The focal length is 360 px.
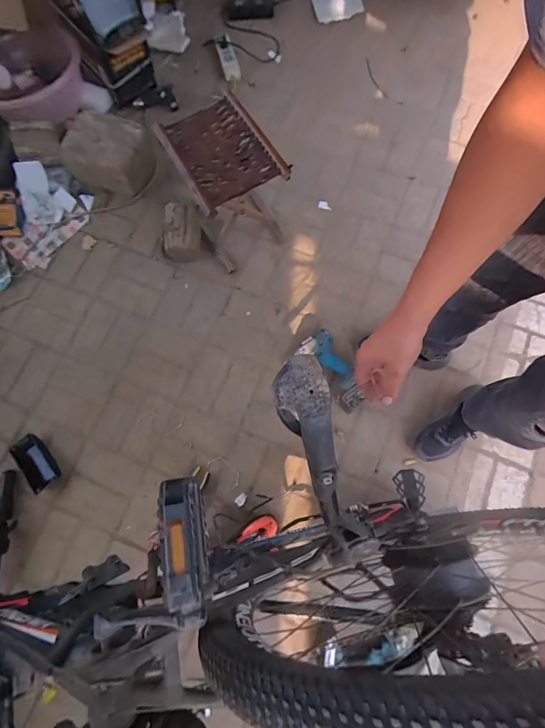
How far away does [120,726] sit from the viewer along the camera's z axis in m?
0.367

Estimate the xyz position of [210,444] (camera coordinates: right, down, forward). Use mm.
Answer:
(-177, 227, 1032)

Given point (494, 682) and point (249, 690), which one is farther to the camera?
point (249, 690)

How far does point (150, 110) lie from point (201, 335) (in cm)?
76.9

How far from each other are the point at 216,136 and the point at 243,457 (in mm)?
845

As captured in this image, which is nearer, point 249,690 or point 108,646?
point 249,690

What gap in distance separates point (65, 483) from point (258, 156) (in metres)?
1.001

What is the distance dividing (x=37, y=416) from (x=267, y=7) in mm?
1596

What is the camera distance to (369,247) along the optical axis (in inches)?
44.61

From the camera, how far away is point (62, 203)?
1173 mm

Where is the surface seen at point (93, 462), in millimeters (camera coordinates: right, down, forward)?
(-500, 274, 1018)

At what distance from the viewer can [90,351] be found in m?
1.084

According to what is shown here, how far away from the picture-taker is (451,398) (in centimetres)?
103.2

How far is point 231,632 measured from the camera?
15.87 inches

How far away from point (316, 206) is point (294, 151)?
7.83 inches

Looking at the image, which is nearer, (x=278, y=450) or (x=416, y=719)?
(x=416, y=719)

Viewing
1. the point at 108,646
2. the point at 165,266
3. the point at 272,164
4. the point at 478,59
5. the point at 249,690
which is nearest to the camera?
the point at 249,690

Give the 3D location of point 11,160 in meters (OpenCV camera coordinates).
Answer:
(-0.809, -0.630, 1.129)

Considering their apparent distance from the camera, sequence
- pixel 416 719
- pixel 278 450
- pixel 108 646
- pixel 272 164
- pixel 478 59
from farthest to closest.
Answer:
pixel 478 59 → pixel 278 450 → pixel 272 164 → pixel 108 646 → pixel 416 719

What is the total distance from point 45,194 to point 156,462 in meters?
0.913

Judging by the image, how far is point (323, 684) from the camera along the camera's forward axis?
0.900 ft

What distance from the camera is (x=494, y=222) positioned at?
1.207ft

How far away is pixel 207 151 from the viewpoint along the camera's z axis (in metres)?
0.913
